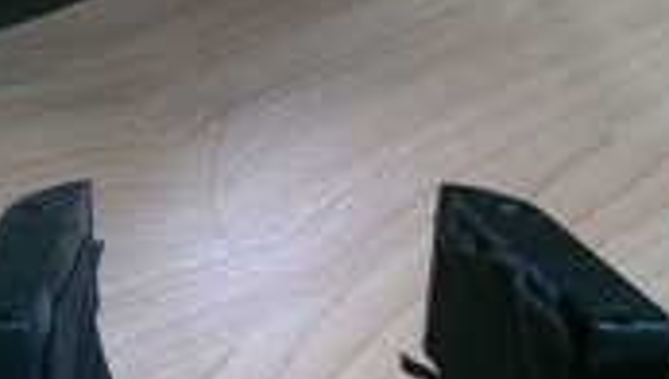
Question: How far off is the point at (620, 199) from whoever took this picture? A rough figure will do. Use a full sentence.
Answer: The point at (620, 199) has a depth from the camera of 26 centimeters.

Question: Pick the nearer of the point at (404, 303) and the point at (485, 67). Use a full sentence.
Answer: Of the point at (404, 303) and the point at (485, 67), the shallower in depth is the point at (404, 303).

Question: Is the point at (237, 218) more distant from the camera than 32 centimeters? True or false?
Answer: false

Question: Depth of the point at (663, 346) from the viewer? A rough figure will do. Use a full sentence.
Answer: The photo places the point at (663, 346) at a depth of 8 centimeters.

